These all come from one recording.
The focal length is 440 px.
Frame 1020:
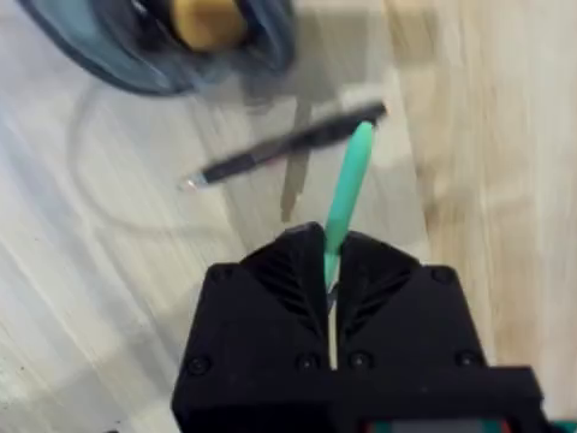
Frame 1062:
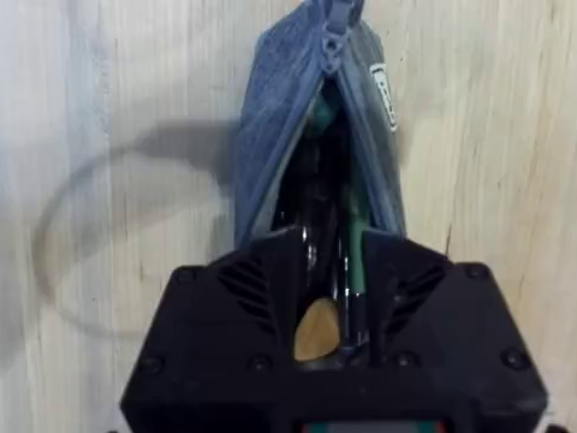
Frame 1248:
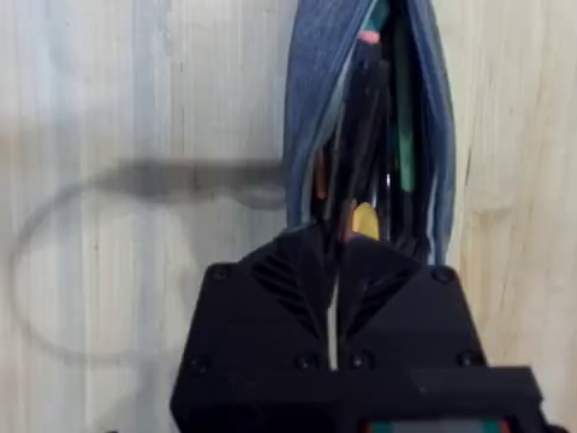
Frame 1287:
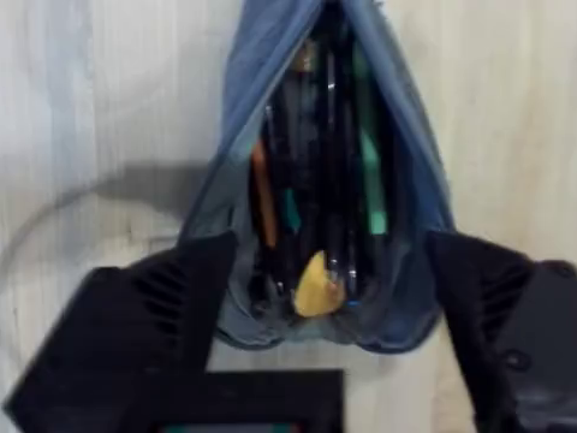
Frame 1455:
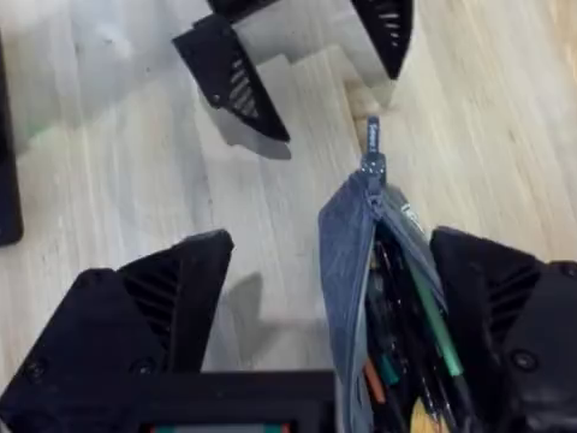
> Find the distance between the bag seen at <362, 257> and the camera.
29.0 centimetres
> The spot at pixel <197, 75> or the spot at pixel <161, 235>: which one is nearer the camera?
The spot at pixel <197, 75>
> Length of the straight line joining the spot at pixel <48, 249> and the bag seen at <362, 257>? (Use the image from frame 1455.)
25.7 centimetres
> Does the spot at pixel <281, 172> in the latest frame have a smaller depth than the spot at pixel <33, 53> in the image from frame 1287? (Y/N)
N
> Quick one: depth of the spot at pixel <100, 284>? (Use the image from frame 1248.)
31.2 centimetres
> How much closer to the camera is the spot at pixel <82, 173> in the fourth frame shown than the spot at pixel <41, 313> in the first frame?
6.9 centimetres
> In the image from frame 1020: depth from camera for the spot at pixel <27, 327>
33.9 centimetres
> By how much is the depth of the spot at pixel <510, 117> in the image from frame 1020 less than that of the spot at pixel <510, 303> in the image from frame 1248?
6.9 centimetres
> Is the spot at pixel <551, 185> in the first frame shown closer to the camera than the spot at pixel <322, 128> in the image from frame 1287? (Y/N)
N
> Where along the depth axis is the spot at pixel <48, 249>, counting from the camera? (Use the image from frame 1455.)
37.6 centimetres
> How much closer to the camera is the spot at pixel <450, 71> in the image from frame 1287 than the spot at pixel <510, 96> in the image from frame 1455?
11.5 centimetres
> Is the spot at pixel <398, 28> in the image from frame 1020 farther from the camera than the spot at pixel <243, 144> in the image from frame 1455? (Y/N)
N
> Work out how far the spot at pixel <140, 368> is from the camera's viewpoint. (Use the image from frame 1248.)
32.6 centimetres
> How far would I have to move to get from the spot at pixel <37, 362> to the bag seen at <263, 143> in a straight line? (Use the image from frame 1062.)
21.9 centimetres
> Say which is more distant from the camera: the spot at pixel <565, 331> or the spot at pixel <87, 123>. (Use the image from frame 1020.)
The spot at pixel <565, 331>
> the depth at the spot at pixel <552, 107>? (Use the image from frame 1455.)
40.2 centimetres
